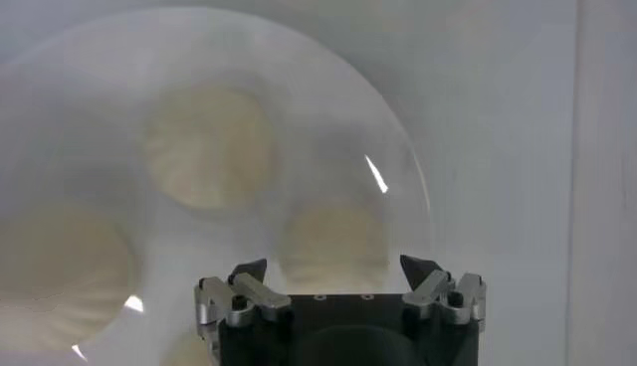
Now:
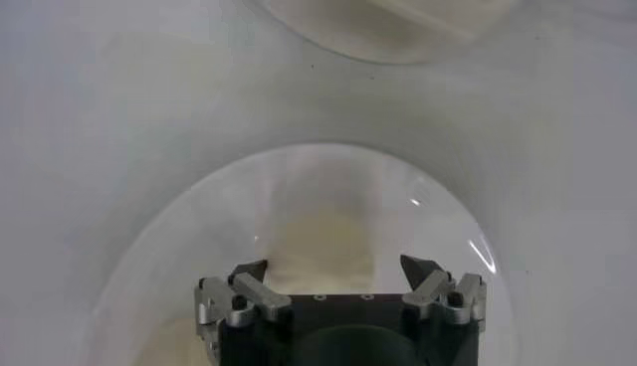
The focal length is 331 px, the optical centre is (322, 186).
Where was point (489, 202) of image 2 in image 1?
[403, 91]
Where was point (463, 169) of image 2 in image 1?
[374, 54]
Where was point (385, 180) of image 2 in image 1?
[280, 54]
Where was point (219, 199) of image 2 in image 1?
[78, 64]
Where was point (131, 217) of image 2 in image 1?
out of view
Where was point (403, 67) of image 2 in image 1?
out of view
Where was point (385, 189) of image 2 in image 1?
[281, 64]
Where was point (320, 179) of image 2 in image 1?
[204, 49]
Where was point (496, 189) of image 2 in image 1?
[411, 78]
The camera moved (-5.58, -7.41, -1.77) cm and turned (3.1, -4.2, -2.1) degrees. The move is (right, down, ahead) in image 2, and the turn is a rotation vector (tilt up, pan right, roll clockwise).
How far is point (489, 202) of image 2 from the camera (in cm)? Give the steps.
Same point in image 1: (403, 91)
Lens distortion: small
Without the rotation = (403, 91) rotated by (-3.1, 4.2, 2.1) degrees = (431, 112)
Parallax in y = 112 - 202 = -90 px
Pixels from centre = 112 - 186 = -74 px
Depth = (focal length × move down - pixels from centre × move ahead) / parallax = (331 × (-7.41) - (-74) × (-1.77)) / (-90) = (-2452.71 - 130.98) / (-90) = -2583.69 / (-90) = 28.7 cm
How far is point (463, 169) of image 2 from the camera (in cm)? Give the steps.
Same point in image 1: (374, 54)
Lens distortion: small
Without the rotation = (374, 54) rotated by (-3.1, 4.2, 2.1) degrees = (402, 75)
Parallax in y = 75 - 169 = -94 px
Pixels from centre = 75 - 186 = -111 px
Depth = (focal length × move down - pixels from centre × move ahead) / parallax = (331 × (-7.41) - (-111) × (-1.77)) / (-94) = (-2452.71 - 196.47) / (-94) = -2649.18 / (-94) = 28.2 cm
